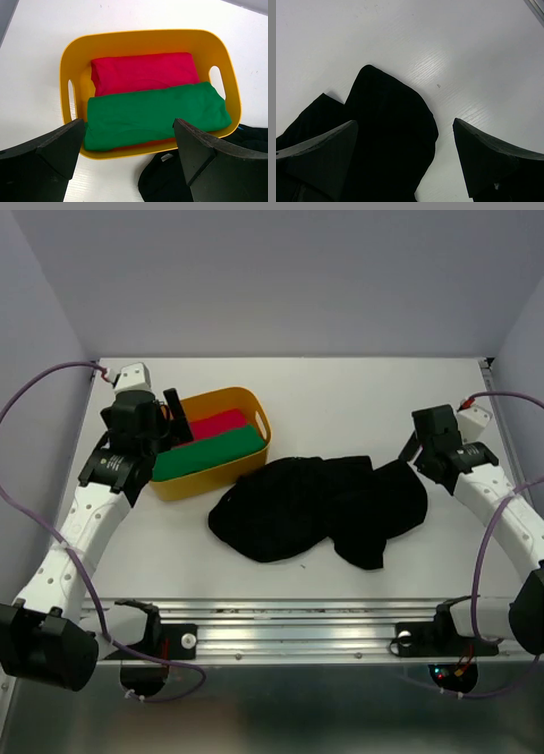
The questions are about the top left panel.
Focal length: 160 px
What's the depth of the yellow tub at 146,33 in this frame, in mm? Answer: ~298 millimeters
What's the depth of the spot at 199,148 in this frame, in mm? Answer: ~93 millimeters
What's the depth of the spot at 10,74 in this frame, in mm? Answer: ~352 millimeters
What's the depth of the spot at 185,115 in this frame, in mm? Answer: ~280 millimeters
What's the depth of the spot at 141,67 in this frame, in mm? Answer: ~344 millimeters
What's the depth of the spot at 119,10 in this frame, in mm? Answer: ~421 millimeters
